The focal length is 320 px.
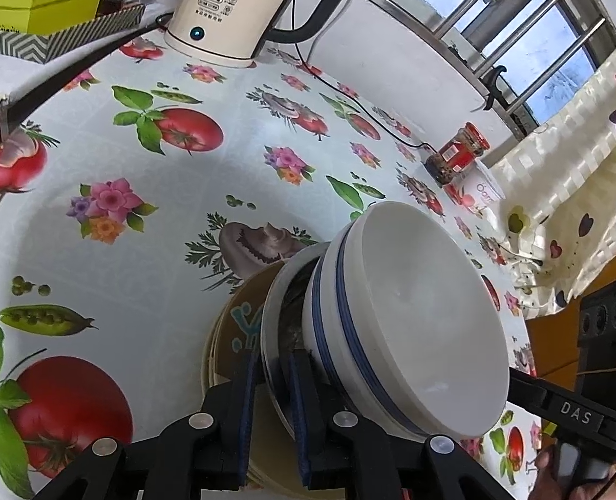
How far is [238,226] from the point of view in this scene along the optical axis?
0.758 ft

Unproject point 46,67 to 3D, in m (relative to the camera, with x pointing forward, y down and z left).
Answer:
(0.212, -0.216, 0.275)

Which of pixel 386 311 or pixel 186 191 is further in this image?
pixel 186 191

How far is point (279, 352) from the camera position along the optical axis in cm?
12.0

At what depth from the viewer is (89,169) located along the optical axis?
18.2 centimetres

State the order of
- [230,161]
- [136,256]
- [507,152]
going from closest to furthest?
[136,256] → [230,161] → [507,152]

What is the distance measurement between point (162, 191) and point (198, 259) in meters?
0.061

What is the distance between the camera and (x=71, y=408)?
0.107 m

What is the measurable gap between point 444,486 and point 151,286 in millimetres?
174

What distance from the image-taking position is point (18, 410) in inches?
3.45

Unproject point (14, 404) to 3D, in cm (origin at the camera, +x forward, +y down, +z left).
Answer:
(8.8, 7.2, 14.1)

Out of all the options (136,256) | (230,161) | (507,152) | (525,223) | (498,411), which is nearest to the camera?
(498,411)

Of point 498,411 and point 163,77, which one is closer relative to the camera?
point 498,411

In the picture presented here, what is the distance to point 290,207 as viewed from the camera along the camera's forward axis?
277 millimetres

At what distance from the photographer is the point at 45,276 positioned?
131 millimetres

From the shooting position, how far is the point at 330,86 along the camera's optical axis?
1.840 feet

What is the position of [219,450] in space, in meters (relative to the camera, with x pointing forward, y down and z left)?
(0.065, 0.050, 0.021)

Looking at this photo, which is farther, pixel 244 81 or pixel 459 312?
pixel 244 81

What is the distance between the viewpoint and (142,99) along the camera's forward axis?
0.826ft

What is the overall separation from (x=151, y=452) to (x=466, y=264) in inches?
6.71

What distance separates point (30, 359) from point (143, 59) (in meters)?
0.350

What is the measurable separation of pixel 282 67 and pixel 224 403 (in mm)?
557

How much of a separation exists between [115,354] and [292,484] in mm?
113
